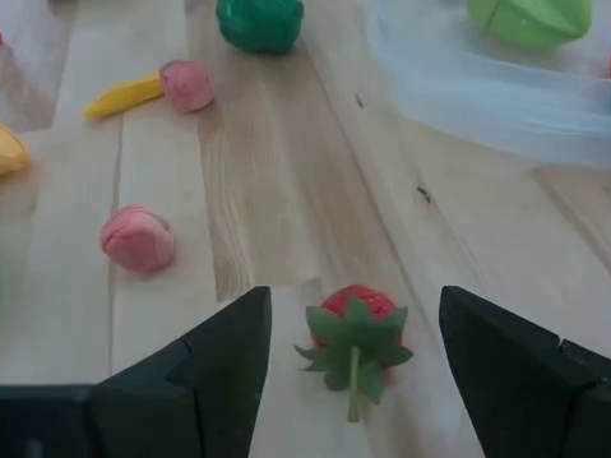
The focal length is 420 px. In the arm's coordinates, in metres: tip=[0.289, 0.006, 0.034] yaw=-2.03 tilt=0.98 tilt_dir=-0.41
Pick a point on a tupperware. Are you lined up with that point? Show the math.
Tupperware: at (508, 93)
Spot straight below the gripper: (358, 342)
Error right in the picture ≈ 0.066 m
Error up in the picture ≈ 0.097 m
Picture right, in the arm's axes = (cos(yaw), sin(yaw)) = (cos(-2.03), sin(-2.03)) = (-0.443, -0.896)
Picture up, in the arm's axes = (-sin(yaw), cos(yaw)) = (0.896, -0.443)
Move = error right · picture right + error up · picture up = 0.066 · (-0.443, -0.896) + 0.097 · (0.896, -0.443) = (0.058, -0.102) m
Target = tip + move = (0.289, 0.006) + (0.058, -0.102) = (0.347, -0.096) m
Distance to move = √(0.058² + (-0.102)²) = 0.117 m
Lined up (within 0.02 m)? 0.117 ≥ 0.02, so no
